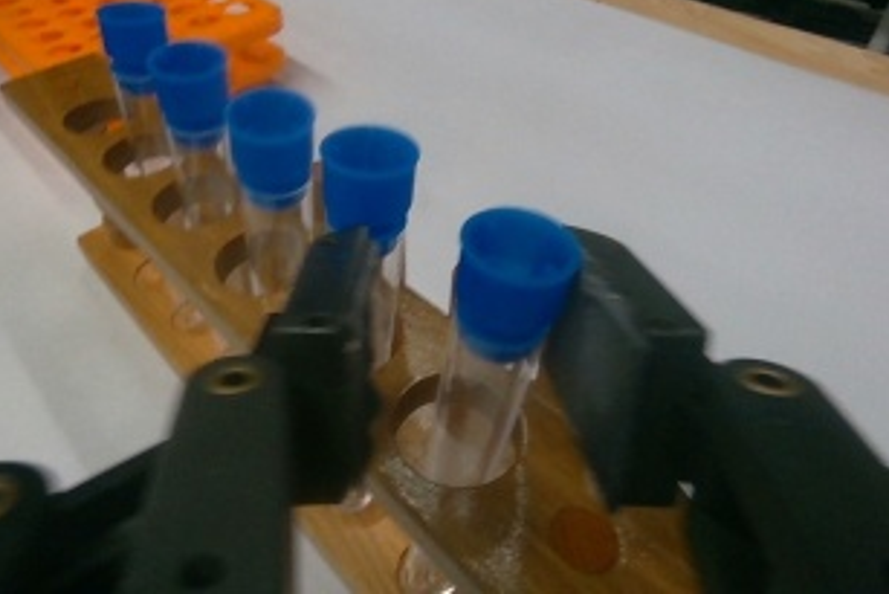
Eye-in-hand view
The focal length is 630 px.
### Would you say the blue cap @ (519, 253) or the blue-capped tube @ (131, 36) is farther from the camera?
The blue-capped tube.

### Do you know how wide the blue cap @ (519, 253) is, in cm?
1.4 cm.

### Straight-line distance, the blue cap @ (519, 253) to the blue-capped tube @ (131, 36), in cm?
11.5 cm.

